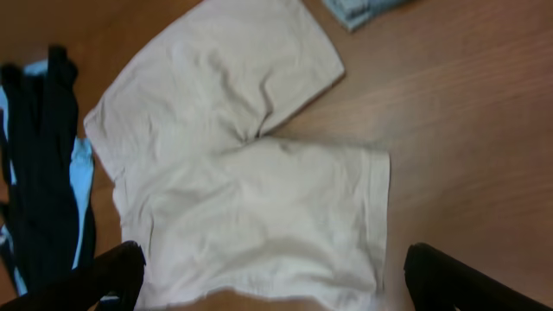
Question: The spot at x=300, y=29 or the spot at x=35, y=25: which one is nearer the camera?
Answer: Weighing the spot at x=300, y=29 against the spot at x=35, y=25 for camera distance, the nearer is the spot at x=300, y=29.

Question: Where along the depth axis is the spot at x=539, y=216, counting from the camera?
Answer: Seen from the camera, the spot at x=539, y=216 lies at a depth of 33.8 centimetres.

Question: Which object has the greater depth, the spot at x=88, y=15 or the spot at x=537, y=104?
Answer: Between the spot at x=88, y=15 and the spot at x=537, y=104, the object deeper in the scene is the spot at x=88, y=15.

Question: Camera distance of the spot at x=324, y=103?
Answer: The photo places the spot at x=324, y=103 at a depth of 44.5 centimetres.

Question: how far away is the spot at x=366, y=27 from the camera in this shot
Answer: The camera is separated from the spot at x=366, y=27 by 42.7 centimetres.

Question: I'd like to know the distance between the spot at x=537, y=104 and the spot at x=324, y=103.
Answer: The distance from the spot at x=537, y=104 to the spot at x=324, y=103 is 26.8 centimetres.

